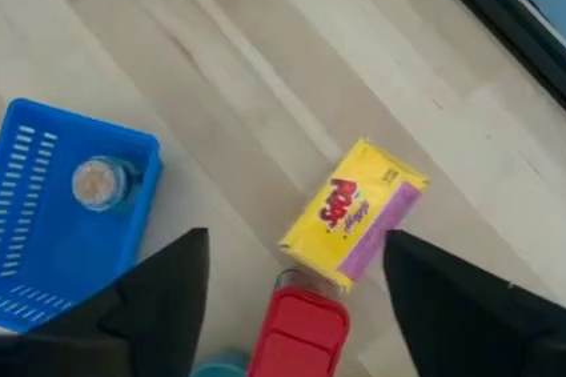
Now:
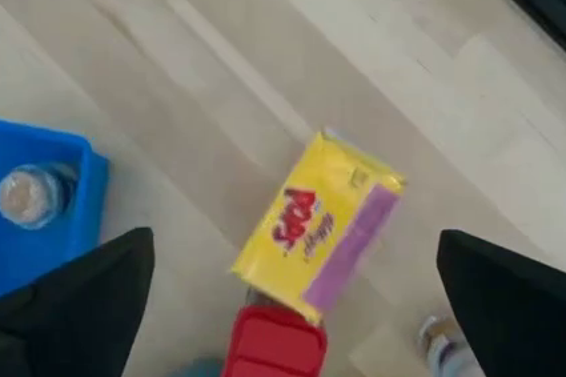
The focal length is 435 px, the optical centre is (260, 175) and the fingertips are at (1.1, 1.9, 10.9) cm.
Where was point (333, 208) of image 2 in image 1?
[370, 196]
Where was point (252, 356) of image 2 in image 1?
[284, 330]
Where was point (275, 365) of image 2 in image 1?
[303, 340]
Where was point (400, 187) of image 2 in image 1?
[422, 185]
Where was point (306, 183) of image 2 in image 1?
[349, 175]
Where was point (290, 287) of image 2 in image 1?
[330, 259]
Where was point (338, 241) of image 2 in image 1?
[372, 223]
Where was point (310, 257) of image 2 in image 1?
[349, 235]
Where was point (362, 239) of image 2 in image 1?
[390, 223]
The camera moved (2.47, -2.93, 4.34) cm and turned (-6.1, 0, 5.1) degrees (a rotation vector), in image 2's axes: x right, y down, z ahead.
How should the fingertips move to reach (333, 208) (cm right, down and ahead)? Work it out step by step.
Match in image 1: (370, 196)
Lens distortion: small
With the camera's turn undone = (370, 196) rotated by (6.1, 0, -5.1) degrees = (370, 140)
Parallax in y = 140 - 208 = -68 px
Pixels from centre = 140 - 175 = -35 px
Depth = (focal length × move down - pixels from centre × move ahead) / parallax = (435 × (-2.93) - (-35) × 4.34) / (-68) = (-1274.55 - (-151.9)) / (-68) = -1122.65 / (-68) = 16.5 cm
Right of the camera = (x - centre x) × depth / focal length = (333 - 260) × 16.5 / 435 = 2.8 cm
Down from the camera = (y - centre y) × depth / focal length = (208 - 175) × 16.5 / 435 = 1.3 cm
From the fingertips = (right, down, depth) - fingertips = (2.8, 1.3, 16.5) - (1.1, 1.9, 10.9) = (1.7, -0.6, 5.6) cm
Would closing now pinch that exact spot? no
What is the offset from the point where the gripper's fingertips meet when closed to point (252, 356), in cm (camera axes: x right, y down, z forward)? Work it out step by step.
Match in image 1: (284, 330)
Lens distortion: small
With the camera's turn undone = (284, 330) rotated by (6.1, 0, -5.1) degrees = (294, 277)
Parallax in y = 277 - 356 = -79 px
Pixels from centre = 277 - 175 = 102 px
Depth = (focal length × move down - pixels from centre × move ahead) / parallax = (435 × (-2.93) - 102 × 4.34) / (-79) = (-1274.55 - 442.68) / (-79) = -1717.23 / (-79) = 21.7 cm
Right of the camera = (x - centre x) × depth / focal length = (252 - 260) × 21.7 / 435 = -0.4 cm
Down from the camera = (y - centre y) × depth / focal length = (356 - 175) × 21.7 / 435 = 9.0 cm
From the fingertips = (right, down, depth) - fingertips = (-0.4, 9.0, 21.7) - (1.1, 1.9, 10.9) = (-1.5, 7.1, 10.8) cm
Would closing now pinch that exact spot? no
